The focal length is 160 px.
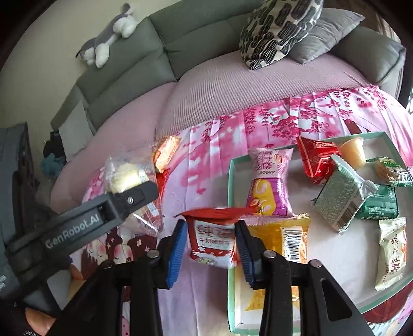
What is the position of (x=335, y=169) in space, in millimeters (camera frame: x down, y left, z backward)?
(-14, -140, -136)

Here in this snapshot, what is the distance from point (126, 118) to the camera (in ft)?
2.204

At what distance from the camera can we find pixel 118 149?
527mm

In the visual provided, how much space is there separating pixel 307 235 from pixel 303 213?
3.0 cm

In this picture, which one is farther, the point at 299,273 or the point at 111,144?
the point at 111,144

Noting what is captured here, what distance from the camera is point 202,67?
601mm

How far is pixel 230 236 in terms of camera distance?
0.115 metres

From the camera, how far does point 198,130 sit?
1.159ft

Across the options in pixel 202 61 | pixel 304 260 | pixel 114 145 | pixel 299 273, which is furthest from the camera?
pixel 202 61

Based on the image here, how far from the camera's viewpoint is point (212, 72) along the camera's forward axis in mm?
491

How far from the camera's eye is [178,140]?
0.340 metres

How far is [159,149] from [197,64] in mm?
678

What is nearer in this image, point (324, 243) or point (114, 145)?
point (324, 243)

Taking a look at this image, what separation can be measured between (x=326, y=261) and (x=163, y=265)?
0.181 meters

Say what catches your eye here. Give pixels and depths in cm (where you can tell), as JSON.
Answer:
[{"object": "pink cake pack", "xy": [269, 180], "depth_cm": 16.5}, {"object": "jelly cup", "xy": [352, 152]}, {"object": "green tray", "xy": [230, 186], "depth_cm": 21.4}]

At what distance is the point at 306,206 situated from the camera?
0.178 metres

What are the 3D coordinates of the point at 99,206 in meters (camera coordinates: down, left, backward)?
(0.013, 0.060, -0.071)

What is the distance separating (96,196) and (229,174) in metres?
0.430
